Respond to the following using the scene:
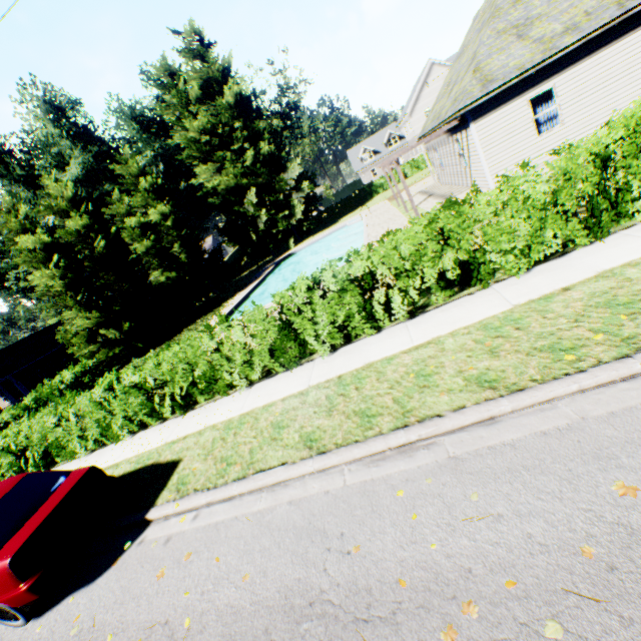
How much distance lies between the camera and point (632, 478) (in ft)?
8.64

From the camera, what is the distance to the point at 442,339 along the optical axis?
559cm

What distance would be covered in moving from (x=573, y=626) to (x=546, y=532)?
1.99 feet

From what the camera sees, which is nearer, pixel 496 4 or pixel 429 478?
pixel 429 478

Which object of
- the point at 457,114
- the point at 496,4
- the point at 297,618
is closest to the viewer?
the point at 297,618

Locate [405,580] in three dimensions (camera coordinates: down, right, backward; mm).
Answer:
(2281, 743, -2812)

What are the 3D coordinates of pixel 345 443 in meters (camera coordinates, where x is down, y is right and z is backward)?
(1.74, 0.35, -4.54)

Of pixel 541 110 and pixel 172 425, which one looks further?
pixel 541 110

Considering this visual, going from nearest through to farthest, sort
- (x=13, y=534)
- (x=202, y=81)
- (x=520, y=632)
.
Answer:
(x=520, y=632), (x=13, y=534), (x=202, y=81)

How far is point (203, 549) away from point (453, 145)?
1883 cm

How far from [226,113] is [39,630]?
42491 mm

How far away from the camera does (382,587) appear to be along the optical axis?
285cm

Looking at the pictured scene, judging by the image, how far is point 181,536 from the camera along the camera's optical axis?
474 cm

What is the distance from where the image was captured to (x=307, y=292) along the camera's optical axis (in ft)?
22.7

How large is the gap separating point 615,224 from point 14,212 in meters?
28.1

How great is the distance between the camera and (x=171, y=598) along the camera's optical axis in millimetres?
3875

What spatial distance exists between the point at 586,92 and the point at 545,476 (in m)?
15.9

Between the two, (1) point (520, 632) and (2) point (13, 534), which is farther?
(2) point (13, 534)

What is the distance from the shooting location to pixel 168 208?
3238 centimetres

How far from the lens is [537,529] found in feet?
8.71

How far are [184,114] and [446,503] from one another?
42.4 metres

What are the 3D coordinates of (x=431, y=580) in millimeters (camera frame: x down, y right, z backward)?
(2203, 938, -2717)

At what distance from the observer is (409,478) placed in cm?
368
